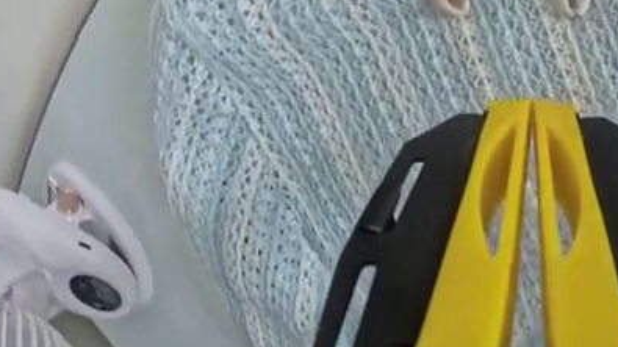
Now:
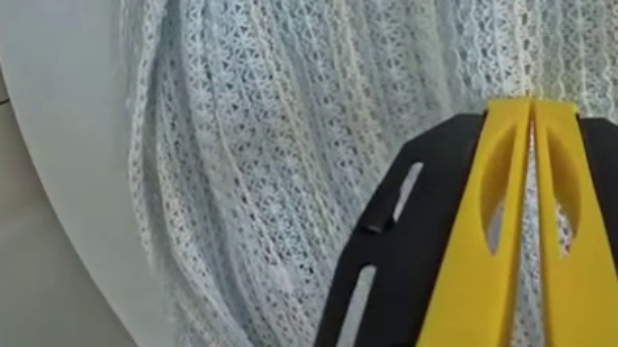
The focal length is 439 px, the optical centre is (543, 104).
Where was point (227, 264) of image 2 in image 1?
out of view
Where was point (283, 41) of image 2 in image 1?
out of view
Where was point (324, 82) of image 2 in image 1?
out of view
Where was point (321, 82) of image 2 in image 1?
out of view
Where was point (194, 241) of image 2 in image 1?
out of view
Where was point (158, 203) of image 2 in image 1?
out of view
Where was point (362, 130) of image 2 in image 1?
out of view
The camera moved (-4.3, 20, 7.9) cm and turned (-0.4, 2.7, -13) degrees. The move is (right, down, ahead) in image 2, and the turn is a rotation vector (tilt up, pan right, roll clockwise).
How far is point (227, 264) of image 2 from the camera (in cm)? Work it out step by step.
In image 1: out of view, so can't triangulate
Depth ≈ 18.9 cm
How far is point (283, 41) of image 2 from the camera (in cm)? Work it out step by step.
In image 1: out of view, so can't triangulate
Depth ≈ 17.0 cm
